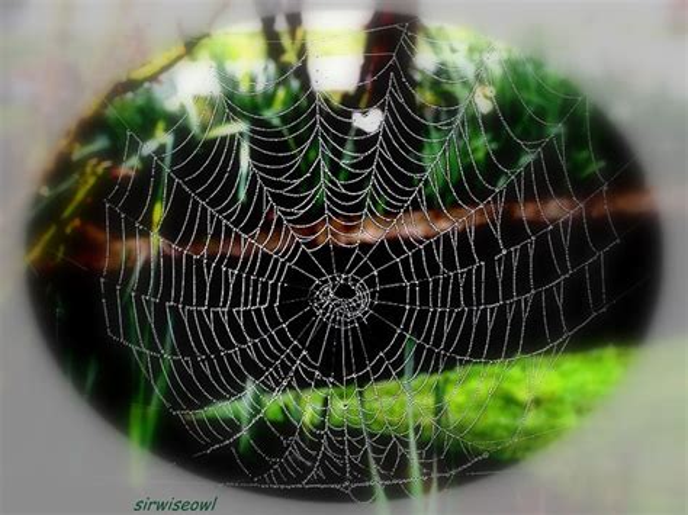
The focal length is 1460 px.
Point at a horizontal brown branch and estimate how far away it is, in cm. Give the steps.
Position in the image: (356, 229)
Endpoints: (34, 264), (652, 203)
Apparent size = sqrt((652 - 34)^2 + (264 - 203)^2) = 621 px
Actual size: about 50.0 cm
Distance from the camera = focal length * actual size / apparent size = 1460 * 50.0 / 621 = 117.6 cm
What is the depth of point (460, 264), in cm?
117.9
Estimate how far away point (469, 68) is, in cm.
116.8
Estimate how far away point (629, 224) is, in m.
1.175
